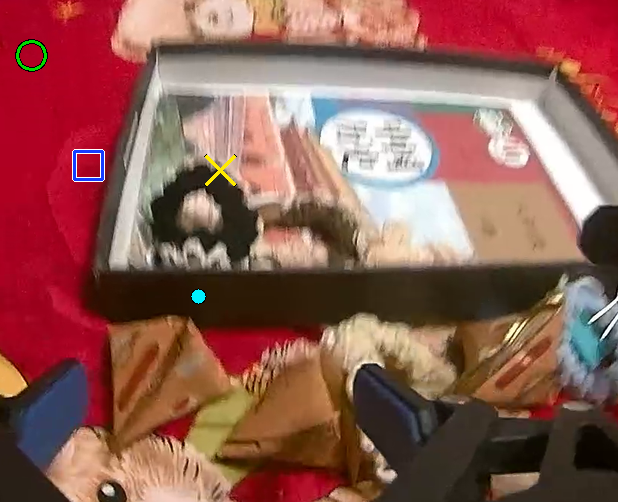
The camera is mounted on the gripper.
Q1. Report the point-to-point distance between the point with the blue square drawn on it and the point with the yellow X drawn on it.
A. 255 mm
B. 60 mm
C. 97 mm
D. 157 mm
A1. C

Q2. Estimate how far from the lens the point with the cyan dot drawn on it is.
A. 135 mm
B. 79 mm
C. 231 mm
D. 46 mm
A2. C

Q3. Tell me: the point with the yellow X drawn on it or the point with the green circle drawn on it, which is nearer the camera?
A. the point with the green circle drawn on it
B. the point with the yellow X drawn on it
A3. B

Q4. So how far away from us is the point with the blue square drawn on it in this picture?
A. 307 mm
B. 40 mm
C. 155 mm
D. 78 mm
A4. A

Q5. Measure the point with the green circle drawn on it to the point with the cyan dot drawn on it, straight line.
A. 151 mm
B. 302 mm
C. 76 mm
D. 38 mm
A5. B

